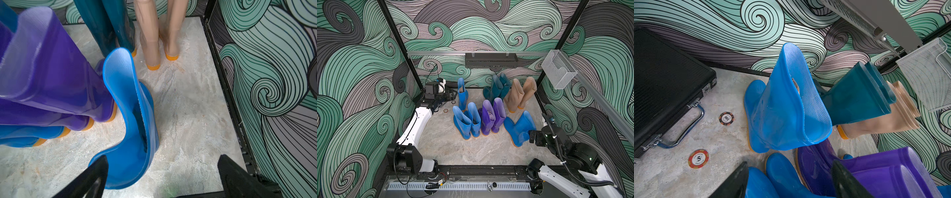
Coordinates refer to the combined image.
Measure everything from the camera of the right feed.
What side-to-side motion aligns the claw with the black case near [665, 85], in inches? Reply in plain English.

11.5 inches to the left to line up with the black case near [665, 85].

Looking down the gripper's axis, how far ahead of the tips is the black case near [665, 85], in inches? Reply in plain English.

7.2 inches along the approach axis.

